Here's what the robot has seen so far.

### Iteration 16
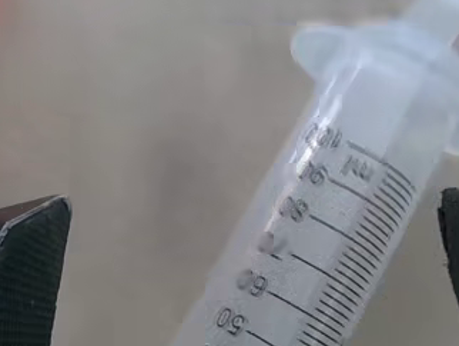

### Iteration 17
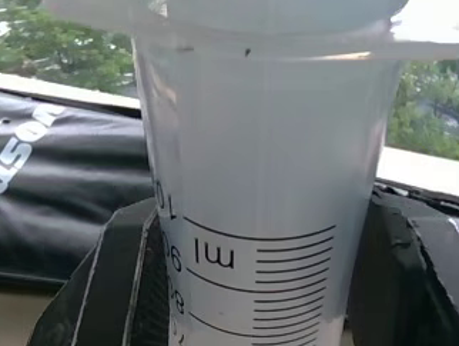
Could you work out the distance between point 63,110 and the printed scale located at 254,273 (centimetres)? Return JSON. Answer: {"answer_cm": 33}
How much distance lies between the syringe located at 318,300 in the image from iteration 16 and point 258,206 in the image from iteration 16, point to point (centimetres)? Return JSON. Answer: {"answer_cm": 3}
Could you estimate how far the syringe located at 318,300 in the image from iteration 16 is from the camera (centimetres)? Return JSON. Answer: {"answer_cm": 12}
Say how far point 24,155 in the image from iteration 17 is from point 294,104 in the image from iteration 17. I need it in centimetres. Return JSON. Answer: {"answer_cm": 30}
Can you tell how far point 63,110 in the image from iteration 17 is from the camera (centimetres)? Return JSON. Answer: {"answer_cm": 38}
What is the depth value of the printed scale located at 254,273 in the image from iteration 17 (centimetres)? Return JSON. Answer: {"answer_cm": 8}
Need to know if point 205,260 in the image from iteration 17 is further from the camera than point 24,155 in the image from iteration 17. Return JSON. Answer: {"answer": false}
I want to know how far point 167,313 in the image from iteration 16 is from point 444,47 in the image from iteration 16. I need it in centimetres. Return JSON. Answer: {"answer_cm": 9}
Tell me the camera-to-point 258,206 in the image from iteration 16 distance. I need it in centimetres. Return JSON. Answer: {"answer_cm": 14}
